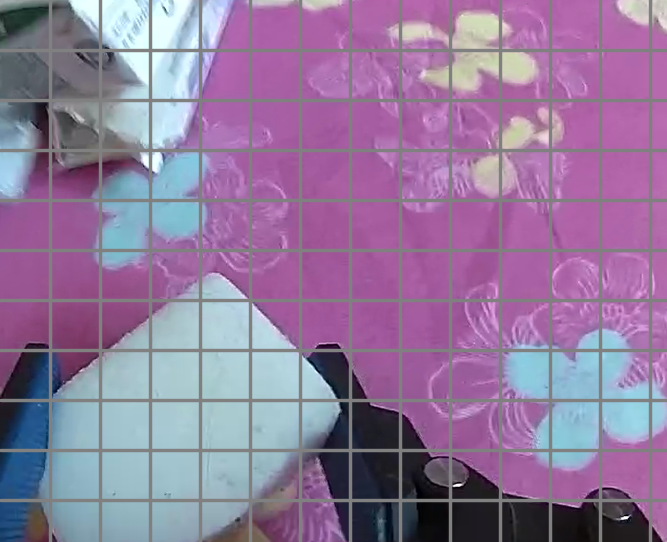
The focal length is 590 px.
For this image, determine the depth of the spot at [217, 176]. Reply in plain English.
The estimated depth of the spot at [217, 176] from the camera is 16.8 cm.
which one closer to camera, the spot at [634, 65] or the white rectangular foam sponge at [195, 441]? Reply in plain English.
For the spot at [634, 65] versus the white rectangular foam sponge at [195, 441], closer to the camera is the white rectangular foam sponge at [195, 441].
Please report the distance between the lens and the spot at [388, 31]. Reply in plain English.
Measured from the camera, the spot at [388, 31] is 19.5 cm away.
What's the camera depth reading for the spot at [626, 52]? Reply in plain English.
The z-distance from the camera to the spot at [626, 52] is 18.6 cm.
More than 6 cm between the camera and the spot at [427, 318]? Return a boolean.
True
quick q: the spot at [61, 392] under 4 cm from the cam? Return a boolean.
False
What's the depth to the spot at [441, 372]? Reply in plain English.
The distance between the lens and the spot at [441, 372] is 13.7 cm.
